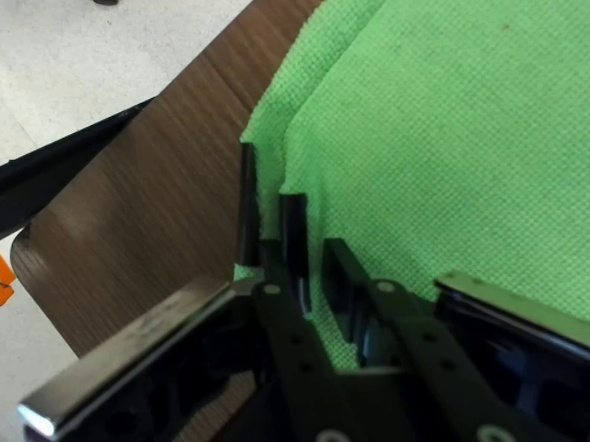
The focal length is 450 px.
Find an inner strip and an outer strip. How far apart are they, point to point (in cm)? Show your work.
Inner strip: pixel (294, 227), depth ≈ 16.7 cm
Outer strip: pixel (248, 202), depth ≈ 17.7 cm
Difference across the image ≈ 1.9 cm
Depth difference = 17.7 - 16.7 = 1.0 cm
Straight-line distance = √(difference across the image² + depth difference²) = √(1.9² + 1.0²) = 2.1 cm
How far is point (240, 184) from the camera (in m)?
0.179
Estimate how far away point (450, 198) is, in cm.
16.0
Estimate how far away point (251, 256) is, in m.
0.176
